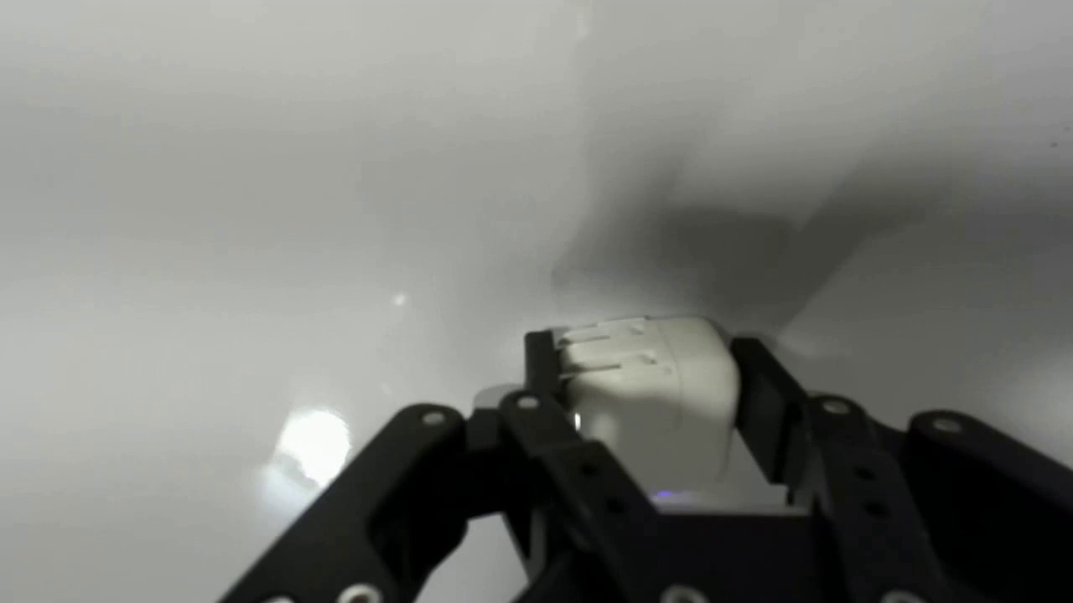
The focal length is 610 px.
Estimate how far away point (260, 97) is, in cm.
14.4
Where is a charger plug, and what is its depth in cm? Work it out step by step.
Location: (642, 403)
Edges: (647, 318), (653, 489)
Size in the image = √((653 − 647)² + (489 − 318)²) = 171 px
True size ≈ 4.5 cm
Depth = focal length × true size / size in the image = 610 × 4.5 / 171 = 16.1 cm
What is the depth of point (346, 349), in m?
0.185
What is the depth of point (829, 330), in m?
0.180
